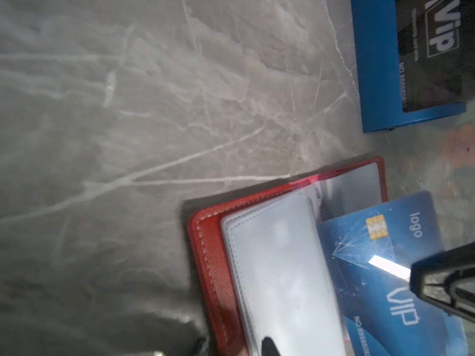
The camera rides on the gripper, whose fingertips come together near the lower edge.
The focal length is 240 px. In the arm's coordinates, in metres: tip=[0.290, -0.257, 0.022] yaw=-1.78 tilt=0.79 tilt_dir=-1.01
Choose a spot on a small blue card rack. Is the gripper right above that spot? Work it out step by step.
Small blue card rack: at (378, 71)
Going straight down, the gripper lands at: (231, 343)
Gap right in the picture ≈ 0.109 m
Gap up in the picture ≈ 0.141 m
Picture right, in the arm's axes = (cos(yaw), sin(yaw)) = (cos(-1.78), sin(-1.78)) = (-0.208, -0.978)
Picture up, in the arm's axes = (-sin(yaw), cos(yaw)) = (0.978, -0.208)
Move = gap right × picture right + gap up × picture up = 0.109 × (-0.208, -0.978) + 0.141 × (0.978, -0.208) = (0.115, -0.136) m
Target = tip + move = (0.290, -0.257) + (0.115, -0.136) = (0.405, -0.393) m
Distance to move = √(0.115² + (-0.136)²) = 0.178 m
Lined up (within 0.02 m)? 0.178 ≥ 0.02, so no
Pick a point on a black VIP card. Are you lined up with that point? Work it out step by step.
Black VIP card: at (444, 46)
Going straight down, the gripper lands at: (231, 343)
Gap right in the picture ≈ 0.132 m
Gap up in the picture ≈ 0.149 m
Picture right, in the arm's axes = (cos(yaw), sin(yaw)) = (cos(-1.78), sin(-1.78)) = (-0.208, -0.978)
Picture up, in the arm's axes = (-sin(yaw), cos(yaw)) = (0.978, -0.208)
Move = gap right × picture right + gap up × picture up = 0.132 × (-0.208, -0.978) + 0.149 × (0.978, -0.208) = (0.118, -0.160) m
Target = tip + move = (0.290, -0.257) + (0.118, -0.160) = (0.408, -0.417) m
Distance to move = √(0.118² + (-0.160)²) = 0.199 m
Lined up (within 0.02 m)? 0.199 ≥ 0.02, so no
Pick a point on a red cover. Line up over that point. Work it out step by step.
Red cover: at (206, 258)
Going straight down, the gripper lands at: (231, 343)
Gap right in the picture ≈ -0.011 m
Gap up in the picture ≈ 0.033 m
Picture right, in the arm's axes = (cos(yaw), sin(yaw)) = (cos(-1.78), sin(-1.78)) = (-0.208, -0.978)
Picture up, in the arm's axes = (-sin(yaw), cos(yaw)) = (0.978, -0.208)
Move = gap right × picture right + gap up × picture up = -0.011 × (-0.208, -0.978) + 0.033 × (0.978, -0.208) = (0.035, 0.004) m
Target = tip + move = (0.290, -0.257) + (0.035, 0.004) = (0.325, -0.253) m
Distance to move = √(0.035² + 0.004²) = 0.035 m
Already lined up (within 0.02 m)? 0.035 ≥ 0.02, so no
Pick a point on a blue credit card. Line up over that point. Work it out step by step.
Blue credit card: at (367, 306)
Going straight down, the gripper lands at: (231, 343)
Gap right in the picture ≈ 0.075 m
Gap up in the picture ≈ 0.005 m
Picture right, in the arm's axes = (cos(yaw), sin(yaw)) = (cos(-1.78), sin(-1.78)) = (-0.208, -0.978)
Picture up, in the arm's axes = (-sin(yaw), cos(yaw)) = (0.978, -0.208)
Move = gap right × picture right + gap up × picture up = 0.075 × (-0.208, -0.978) + 0.005 × (0.978, -0.208) = (-0.011, -0.074) m
Target = tip + move = (0.290, -0.257) + (-0.011, -0.074) = (0.279, -0.331) m
Distance to move = √((-0.011)² + (-0.074)²) = 0.075 m
Already lined up (within 0.02 m)? 0.075 ≥ 0.02, so no
